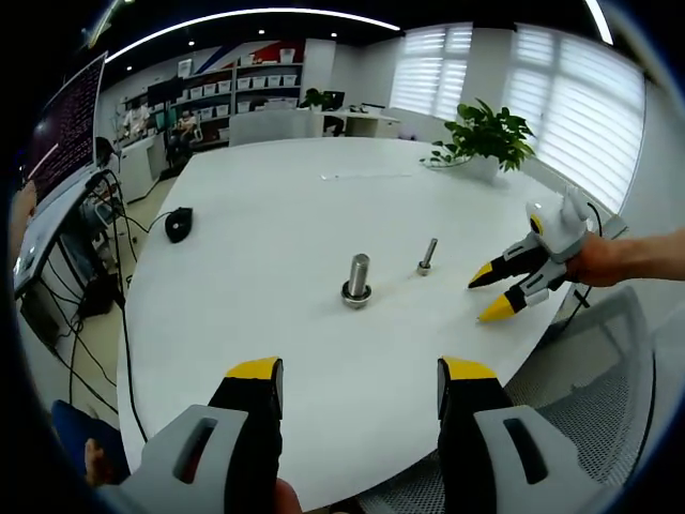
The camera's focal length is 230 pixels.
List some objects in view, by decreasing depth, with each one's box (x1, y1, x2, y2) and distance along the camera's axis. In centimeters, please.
white storage bin: [268, 75, 280, 88], 247.4 cm
black monitor: [323, 91, 345, 110], 242.0 cm
white storage bin: [253, 76, 267, 89], 236.8 cm
green potted plant: [421, 99, 534, 181], 72.4 cm
black computer mouse: [165, 208, 193, 243], 31.2 cm
large metal bolt: [341, 254, 371, 309], 27.1 cm

